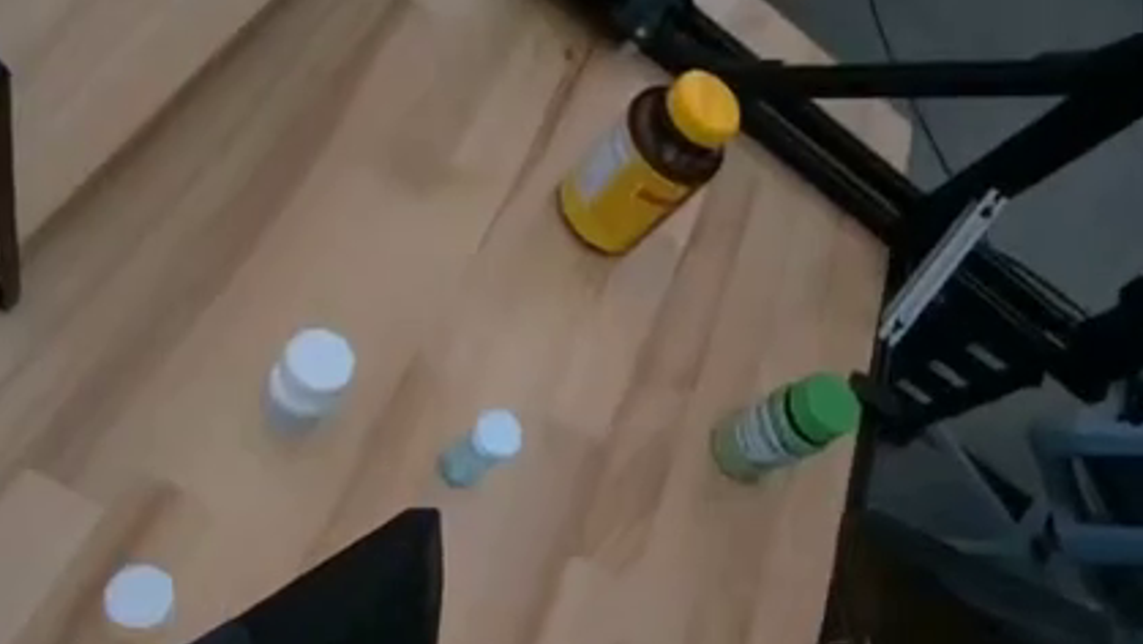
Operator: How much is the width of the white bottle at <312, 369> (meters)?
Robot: 0.033 meters
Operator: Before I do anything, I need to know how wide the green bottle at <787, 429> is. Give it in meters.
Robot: 0.046 meters
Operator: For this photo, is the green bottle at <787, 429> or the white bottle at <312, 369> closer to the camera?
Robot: the white bottle
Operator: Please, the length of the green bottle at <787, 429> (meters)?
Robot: 0.102 meters
